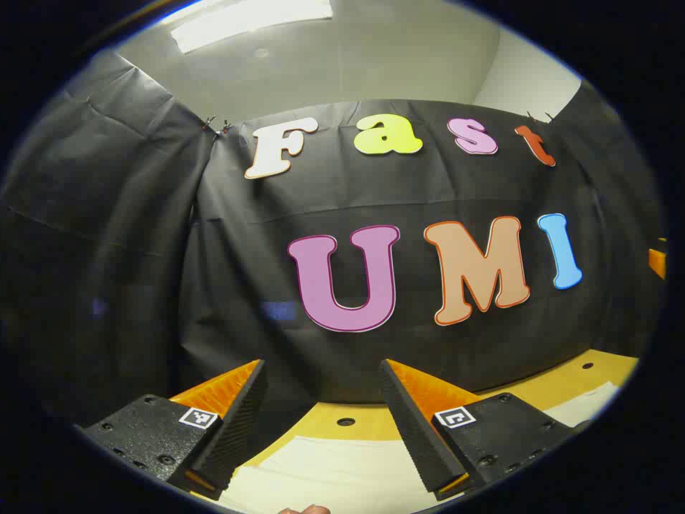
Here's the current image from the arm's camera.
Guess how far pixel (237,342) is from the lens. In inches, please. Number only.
24.9

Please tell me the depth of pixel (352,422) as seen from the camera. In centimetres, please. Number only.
49.9

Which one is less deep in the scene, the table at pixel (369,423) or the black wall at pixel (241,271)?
table

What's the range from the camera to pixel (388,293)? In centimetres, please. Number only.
58.9

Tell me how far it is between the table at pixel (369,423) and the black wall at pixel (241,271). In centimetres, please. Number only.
65.7

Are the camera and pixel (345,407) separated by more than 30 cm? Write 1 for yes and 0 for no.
1

